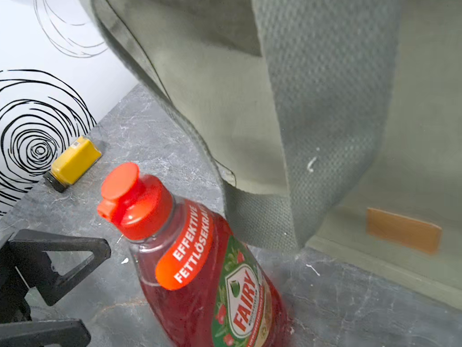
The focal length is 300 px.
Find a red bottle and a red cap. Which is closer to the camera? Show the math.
Red bottle: at (214, 302), depth ≈ 17.0 cm
Red cap: at (134, 207), depth ≈ 13.3 cm
Compare the depths: 13.3 < 17.0
Closer to the camera: red cap
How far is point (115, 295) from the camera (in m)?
0.37
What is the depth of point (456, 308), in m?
0.22
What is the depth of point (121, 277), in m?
0.38
